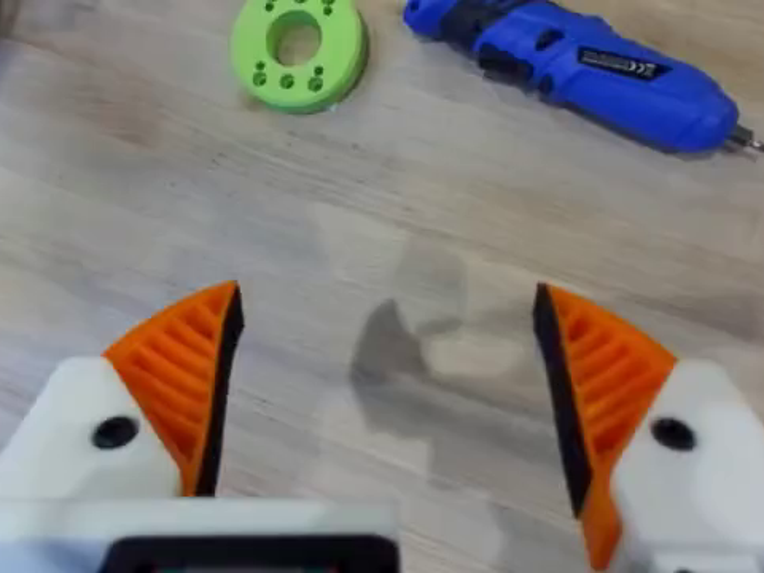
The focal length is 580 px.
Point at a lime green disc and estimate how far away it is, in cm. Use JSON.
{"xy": [301, 88], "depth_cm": 37.6}
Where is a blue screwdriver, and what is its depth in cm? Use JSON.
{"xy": [548, 48], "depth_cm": 33.7}
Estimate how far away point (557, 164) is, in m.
0.371
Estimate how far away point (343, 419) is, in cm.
38.2
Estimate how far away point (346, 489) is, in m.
0.380
